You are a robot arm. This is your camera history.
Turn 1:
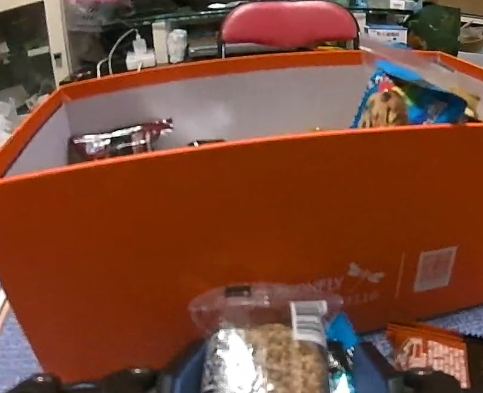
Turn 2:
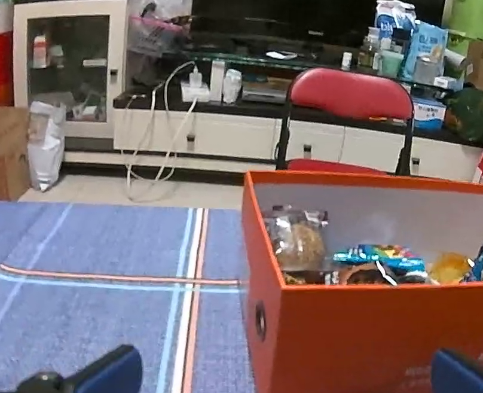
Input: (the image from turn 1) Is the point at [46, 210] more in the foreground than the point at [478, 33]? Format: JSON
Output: {"value": true}
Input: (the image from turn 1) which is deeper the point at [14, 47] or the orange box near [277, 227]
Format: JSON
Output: {"value": "point at [14, 47]"}
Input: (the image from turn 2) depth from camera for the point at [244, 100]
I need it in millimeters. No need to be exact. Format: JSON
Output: {"value_mm": 1552}
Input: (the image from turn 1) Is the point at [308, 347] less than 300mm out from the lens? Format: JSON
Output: {"value": true}
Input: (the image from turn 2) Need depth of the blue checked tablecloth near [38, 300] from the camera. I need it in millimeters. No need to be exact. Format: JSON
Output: {"value_mm": 341}
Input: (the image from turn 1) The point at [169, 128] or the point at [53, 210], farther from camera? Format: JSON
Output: {"value": "point at [169, 128]"}
